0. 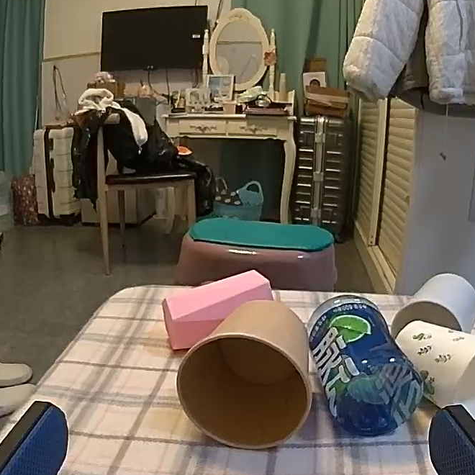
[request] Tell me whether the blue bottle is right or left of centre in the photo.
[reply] right
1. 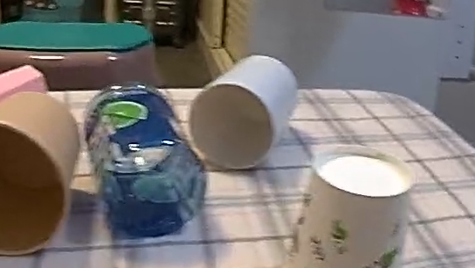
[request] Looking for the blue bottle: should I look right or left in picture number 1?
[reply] left
